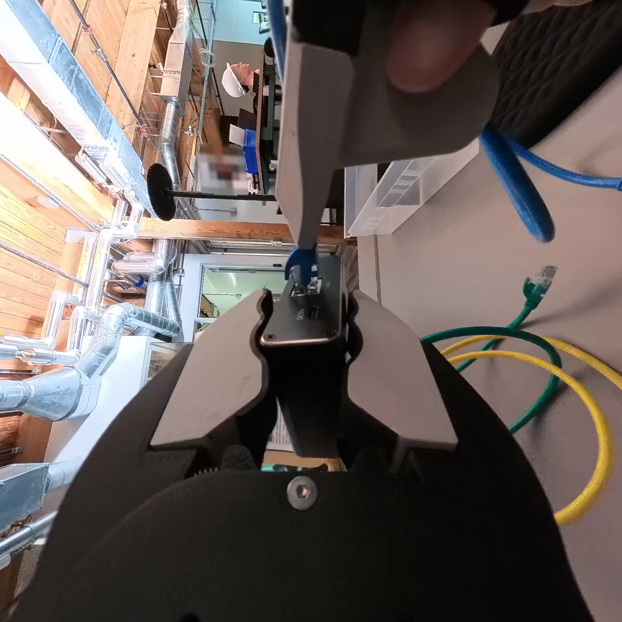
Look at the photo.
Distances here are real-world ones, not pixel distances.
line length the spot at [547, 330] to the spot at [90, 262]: 362.3 cm
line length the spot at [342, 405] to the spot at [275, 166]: 316.6 cm
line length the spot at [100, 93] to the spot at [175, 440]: 525.9 cm
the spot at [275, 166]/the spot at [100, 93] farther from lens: The spot at [100, 93]
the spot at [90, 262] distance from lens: 275.8 cm
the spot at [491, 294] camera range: 28.5 cm
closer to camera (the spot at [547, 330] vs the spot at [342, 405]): The spot at [342, 405]
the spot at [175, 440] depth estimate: 6.3 cm
